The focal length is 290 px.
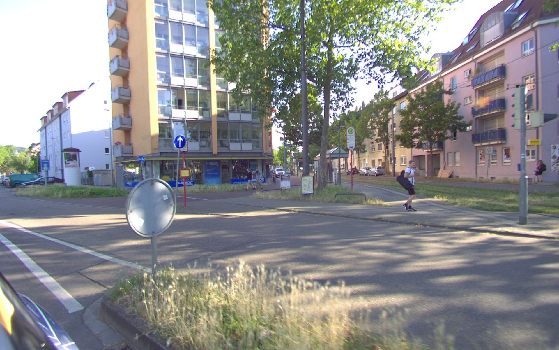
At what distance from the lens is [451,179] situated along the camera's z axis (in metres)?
28.4

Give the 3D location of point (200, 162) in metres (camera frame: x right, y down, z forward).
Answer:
(-7.98, -1.21, 30.98)

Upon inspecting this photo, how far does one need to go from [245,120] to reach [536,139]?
78.0ft

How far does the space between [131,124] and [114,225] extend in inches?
912

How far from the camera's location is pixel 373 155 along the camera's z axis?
5730 centimetres

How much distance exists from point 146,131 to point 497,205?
25.6 meters

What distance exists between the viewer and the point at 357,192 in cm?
1574

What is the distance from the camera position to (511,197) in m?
12.7

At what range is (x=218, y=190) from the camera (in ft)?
73.1

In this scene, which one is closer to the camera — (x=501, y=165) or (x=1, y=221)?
(x=1, y=221)

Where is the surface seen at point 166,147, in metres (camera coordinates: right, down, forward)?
(-9.39, -2.22, 25.10)

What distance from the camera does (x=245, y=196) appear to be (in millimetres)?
18016

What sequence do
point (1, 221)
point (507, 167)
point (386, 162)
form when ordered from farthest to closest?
point (386, 162) > point (507, 167) > point (1, 221)

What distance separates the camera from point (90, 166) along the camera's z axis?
49.1m

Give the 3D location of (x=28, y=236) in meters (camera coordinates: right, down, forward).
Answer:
(-6.01, 1.48, 7.09)

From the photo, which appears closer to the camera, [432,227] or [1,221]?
[432,227]

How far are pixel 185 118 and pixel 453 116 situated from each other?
86.4 feet

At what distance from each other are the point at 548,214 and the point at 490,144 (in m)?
22.8

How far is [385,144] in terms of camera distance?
52.4m

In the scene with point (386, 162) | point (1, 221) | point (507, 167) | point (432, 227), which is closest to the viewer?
point (432, 227)

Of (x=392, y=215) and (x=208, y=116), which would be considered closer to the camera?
(x=392, y=215)

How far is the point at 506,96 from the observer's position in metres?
25.6

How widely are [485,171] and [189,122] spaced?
93.5 ft
